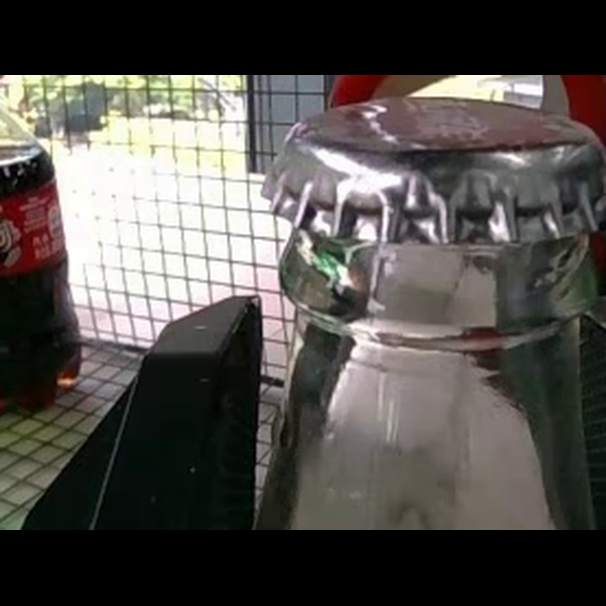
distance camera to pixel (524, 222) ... 0.074 m
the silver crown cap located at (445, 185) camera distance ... 0.073 m
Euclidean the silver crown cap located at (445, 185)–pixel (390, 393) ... 0.021 m
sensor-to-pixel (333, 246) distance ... 0.079 m
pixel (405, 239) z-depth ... 0.075 m
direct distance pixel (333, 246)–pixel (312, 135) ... 0.011 m
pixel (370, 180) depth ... 0.075 m
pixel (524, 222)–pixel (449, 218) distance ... 0.006 m
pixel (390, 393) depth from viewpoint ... 0.082 m
